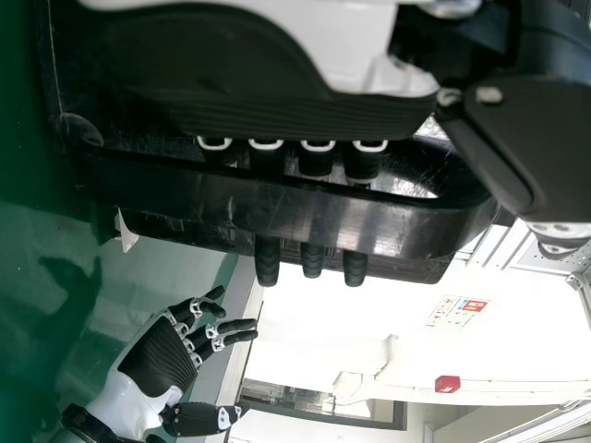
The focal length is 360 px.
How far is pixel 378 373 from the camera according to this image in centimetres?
84.9

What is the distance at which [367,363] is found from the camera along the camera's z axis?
0.856 metres

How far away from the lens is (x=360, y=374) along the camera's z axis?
0.848m

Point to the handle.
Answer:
(387,226)

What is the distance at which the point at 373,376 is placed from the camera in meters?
0.848

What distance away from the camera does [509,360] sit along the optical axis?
86.9 centimetres
